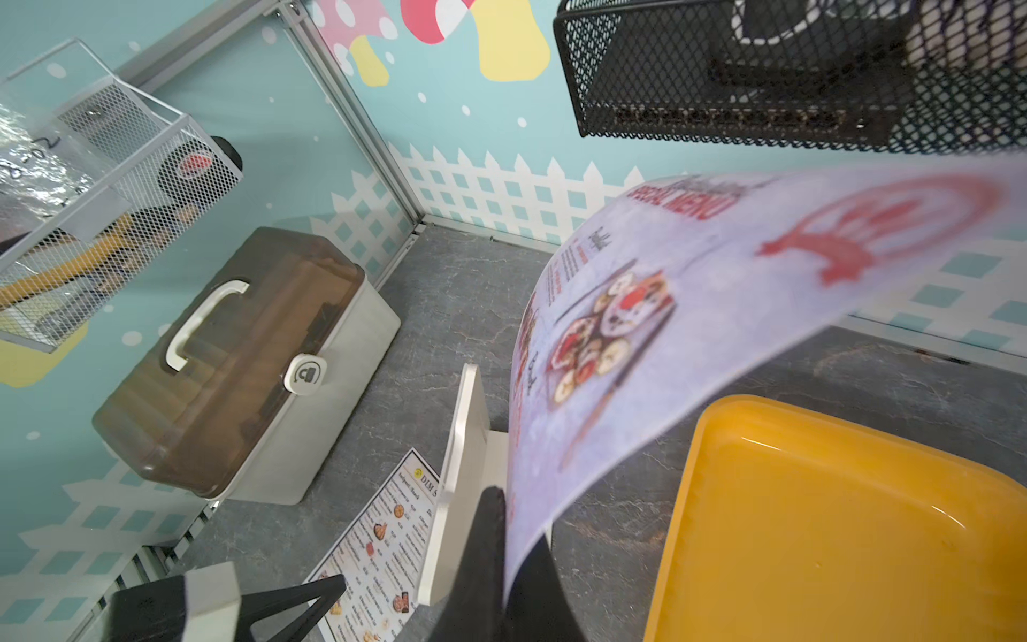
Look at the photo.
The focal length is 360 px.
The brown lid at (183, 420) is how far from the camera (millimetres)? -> 388 millimetres
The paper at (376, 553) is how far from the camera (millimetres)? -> 466 millimetres
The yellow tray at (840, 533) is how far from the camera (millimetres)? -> 348 millimetres
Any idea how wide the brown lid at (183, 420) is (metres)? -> 0.184 metres
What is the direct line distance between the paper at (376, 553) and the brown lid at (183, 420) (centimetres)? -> 26.9 centimetres
